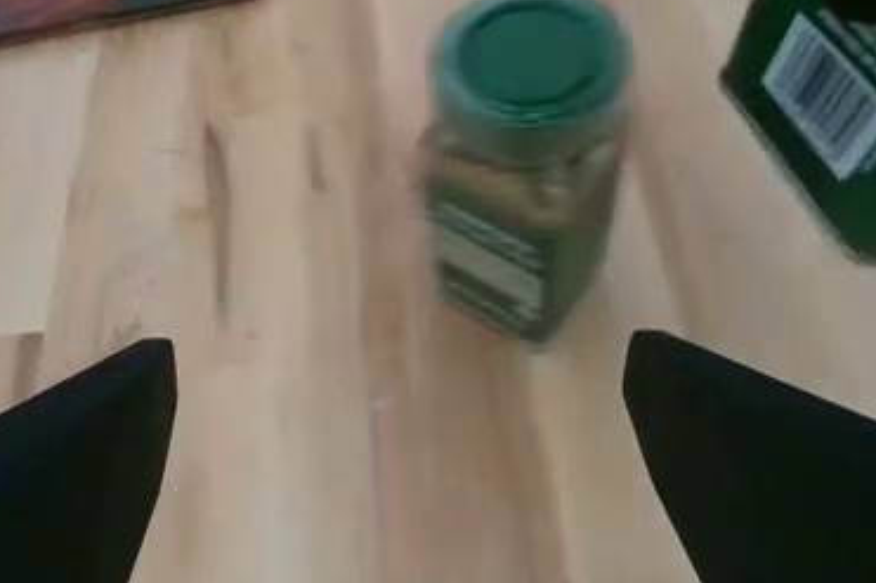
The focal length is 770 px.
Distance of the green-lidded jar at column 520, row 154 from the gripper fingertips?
86 millimetres
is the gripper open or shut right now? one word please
open
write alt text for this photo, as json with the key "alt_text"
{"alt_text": "a blurry jar with a green lid on a wooden surface, seen between two black gripper fingers, with part of a dark green item with a barcode nearby"}
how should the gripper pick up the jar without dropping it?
line the fingers up on either side of the jar's body and close them gently but firmly, then lift it straight up.
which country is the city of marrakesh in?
marrakesh is in morocco.
